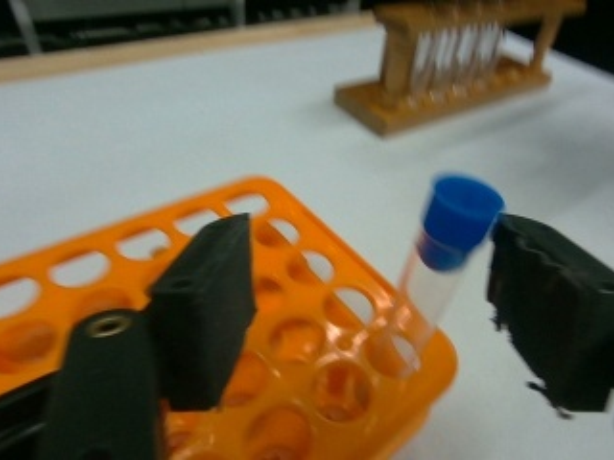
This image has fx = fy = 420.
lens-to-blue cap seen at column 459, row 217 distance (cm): 8.7
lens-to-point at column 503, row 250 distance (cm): 8.9
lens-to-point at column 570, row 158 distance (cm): 32.7
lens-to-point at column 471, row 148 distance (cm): 32.5
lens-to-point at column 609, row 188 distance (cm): 29.9
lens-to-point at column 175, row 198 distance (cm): 25.7
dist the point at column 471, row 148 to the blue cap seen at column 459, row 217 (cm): 26.5
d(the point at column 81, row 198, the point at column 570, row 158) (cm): 35.8
